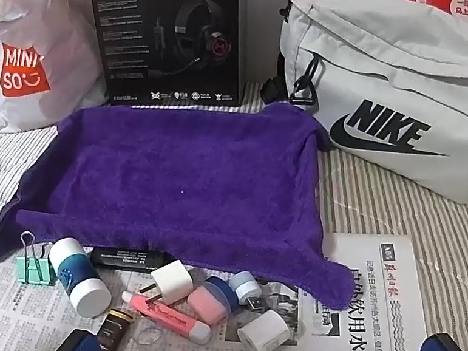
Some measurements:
### please estimate depth for the white charger cube
Reply in plain English.
Looking through the camera, the white charger cube is about 0.277 meters away.

### please estimate depth for the highlighter
Reply in plain English.
The photo places the highlighter at a depth of 0.301 meters.

### will need to grip the white charger cube, how wide is it
Reply in plain English.
Edge to edge, the white charger cube spans 0.036 meters.

### The white charger cube at (264, 333) from the highlighter at (166, 313), distance? Reply in plain English.
Measured in 3D, the distance from the white charger cube to the highlighter is 0.086 meters.

